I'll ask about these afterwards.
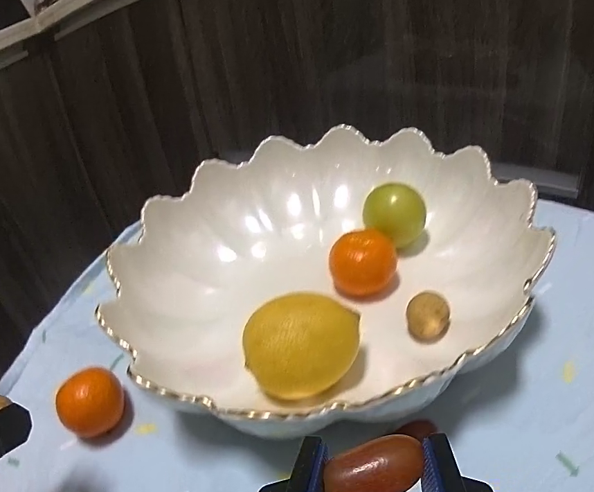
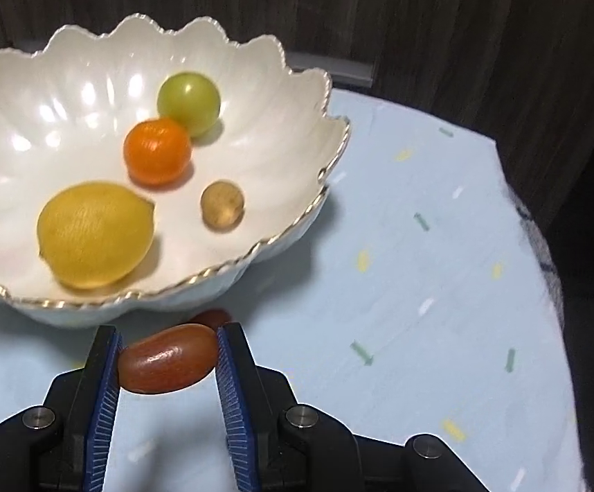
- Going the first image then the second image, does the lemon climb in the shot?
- yes
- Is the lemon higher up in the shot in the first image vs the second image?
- no
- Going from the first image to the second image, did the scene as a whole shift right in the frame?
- no
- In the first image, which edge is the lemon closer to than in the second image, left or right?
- right
